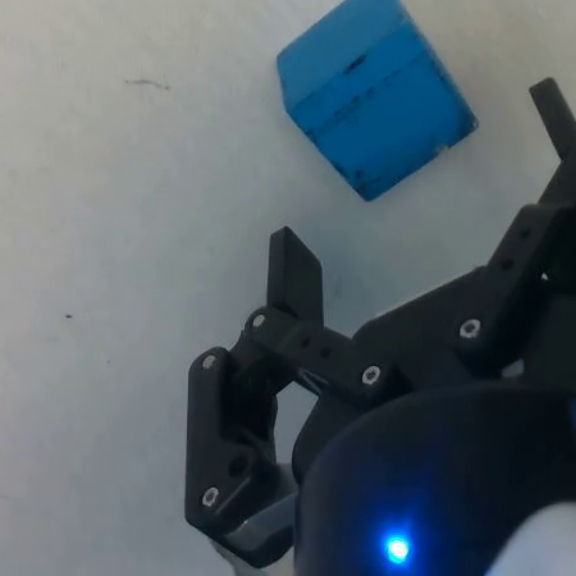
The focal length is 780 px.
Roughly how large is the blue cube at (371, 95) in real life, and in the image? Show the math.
True span ≈ 6.6 cm
Endpoints: (320, 21), (421, 166)
Span in the image = √((421 - 320)² + (166 - 21)²) = 177 px
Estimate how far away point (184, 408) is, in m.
0.41
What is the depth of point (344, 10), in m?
0.28
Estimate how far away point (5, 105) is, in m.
0.30
